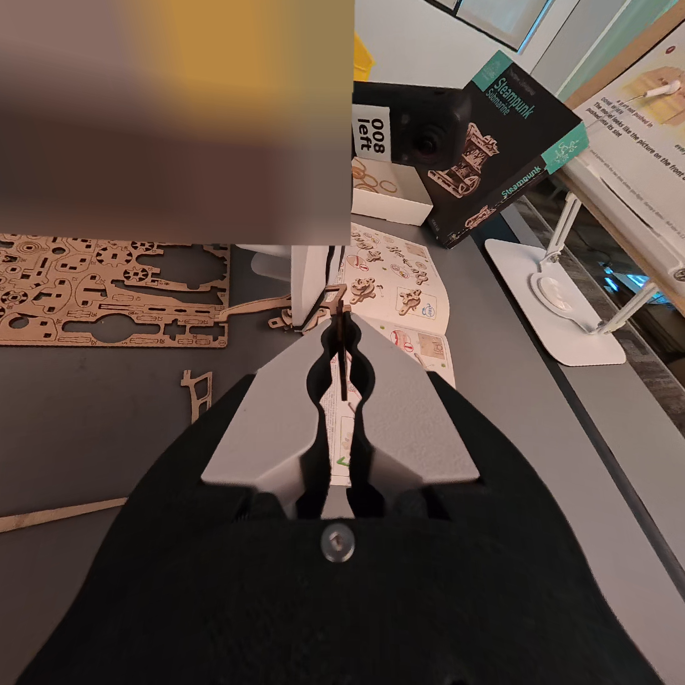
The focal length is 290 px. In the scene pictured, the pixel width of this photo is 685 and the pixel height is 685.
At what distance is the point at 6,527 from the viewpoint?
0.14 meters

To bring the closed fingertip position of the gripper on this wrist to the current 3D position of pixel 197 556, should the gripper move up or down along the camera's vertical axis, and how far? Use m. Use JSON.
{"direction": "down", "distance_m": 0.049}

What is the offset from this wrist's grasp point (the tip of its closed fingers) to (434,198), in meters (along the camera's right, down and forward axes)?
(0.130, -0.188, 0.248)

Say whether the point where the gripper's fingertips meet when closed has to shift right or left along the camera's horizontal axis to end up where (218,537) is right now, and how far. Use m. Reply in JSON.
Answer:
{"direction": "left", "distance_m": 0.020}

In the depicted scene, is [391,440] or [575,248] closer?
[391,440]

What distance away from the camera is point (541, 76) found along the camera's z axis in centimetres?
258.3

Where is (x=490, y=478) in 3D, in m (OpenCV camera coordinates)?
(0.033, 0.031, 0.064)

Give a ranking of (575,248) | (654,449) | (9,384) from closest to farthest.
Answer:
1. (9,384)
2. (654,449)
3. (575,248)

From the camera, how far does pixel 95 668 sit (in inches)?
1.49

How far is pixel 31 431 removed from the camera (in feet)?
0.52

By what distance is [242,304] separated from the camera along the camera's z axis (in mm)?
247

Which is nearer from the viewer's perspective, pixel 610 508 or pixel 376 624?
pixel 376 624

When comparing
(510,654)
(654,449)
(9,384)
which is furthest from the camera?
(654,449)

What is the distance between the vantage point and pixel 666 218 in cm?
26.5

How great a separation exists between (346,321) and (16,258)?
0.25 m

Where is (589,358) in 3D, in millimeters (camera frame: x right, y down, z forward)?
(324, 21, 378)

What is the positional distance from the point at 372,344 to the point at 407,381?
0.077 feet

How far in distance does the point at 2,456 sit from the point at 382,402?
0.675ft

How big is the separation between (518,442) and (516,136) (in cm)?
33.9

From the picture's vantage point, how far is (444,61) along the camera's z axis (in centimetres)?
244.5

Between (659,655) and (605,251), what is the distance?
3.70m

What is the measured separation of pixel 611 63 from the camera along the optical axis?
0.33 m

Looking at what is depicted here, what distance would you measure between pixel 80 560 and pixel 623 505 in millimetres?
420

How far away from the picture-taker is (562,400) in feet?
1.06

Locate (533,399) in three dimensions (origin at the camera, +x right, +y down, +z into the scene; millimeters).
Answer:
(204, 61, 307)

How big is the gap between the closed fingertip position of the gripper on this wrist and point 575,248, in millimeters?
3387

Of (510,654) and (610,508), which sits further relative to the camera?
(610,508)
